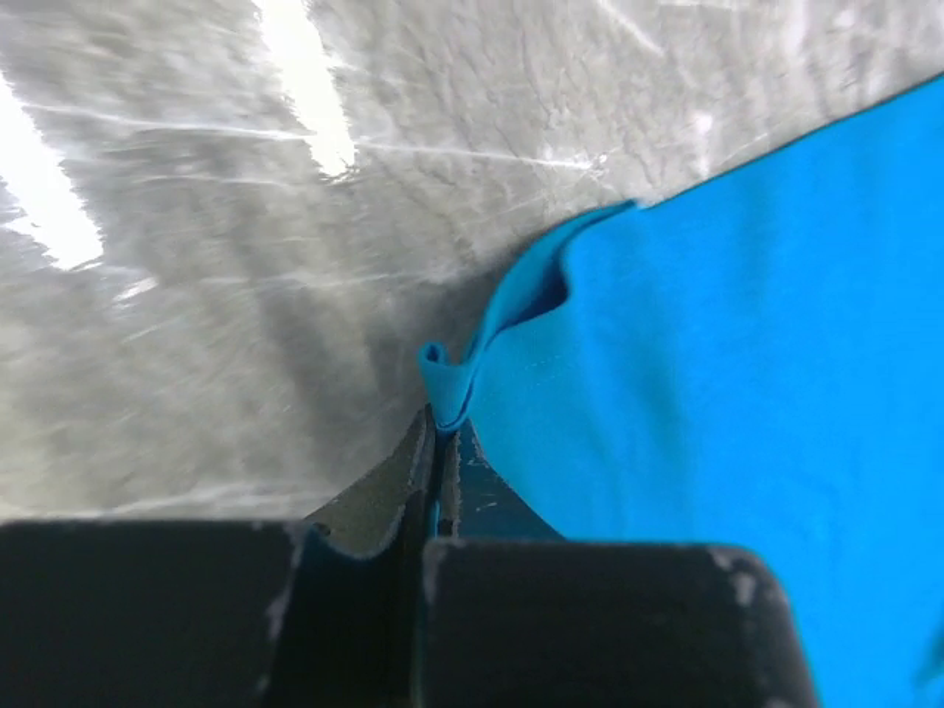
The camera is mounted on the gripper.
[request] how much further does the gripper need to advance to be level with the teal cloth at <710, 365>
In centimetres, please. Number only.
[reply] 5.7
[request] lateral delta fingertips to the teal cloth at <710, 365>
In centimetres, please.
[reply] 9.6 right
